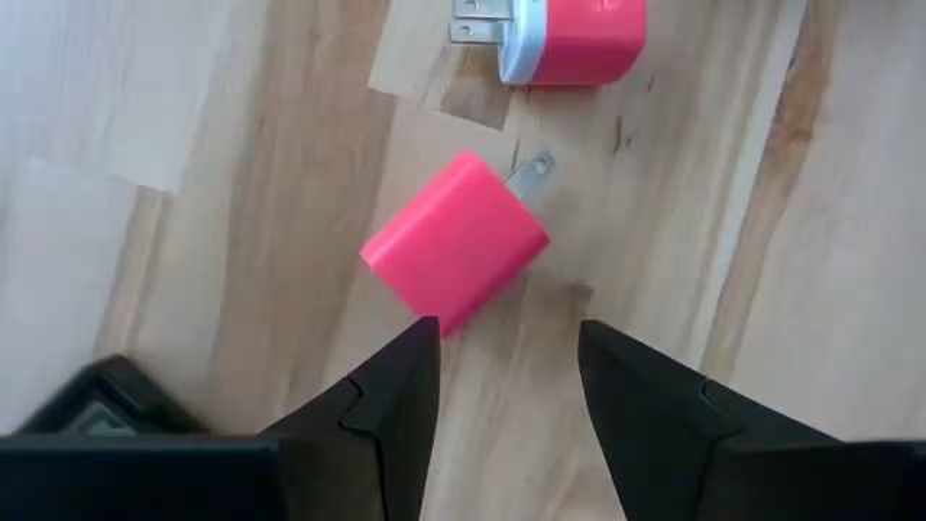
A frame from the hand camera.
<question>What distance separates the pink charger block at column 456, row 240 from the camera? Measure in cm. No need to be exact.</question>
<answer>12 cm</answer>
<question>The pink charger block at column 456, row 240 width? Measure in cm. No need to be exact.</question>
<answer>4 cm</answer>
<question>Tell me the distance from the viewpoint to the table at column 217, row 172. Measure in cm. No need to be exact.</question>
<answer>15 cm</answer>
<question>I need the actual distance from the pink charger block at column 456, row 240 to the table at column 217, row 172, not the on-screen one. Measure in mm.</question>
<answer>83 mm</answer>
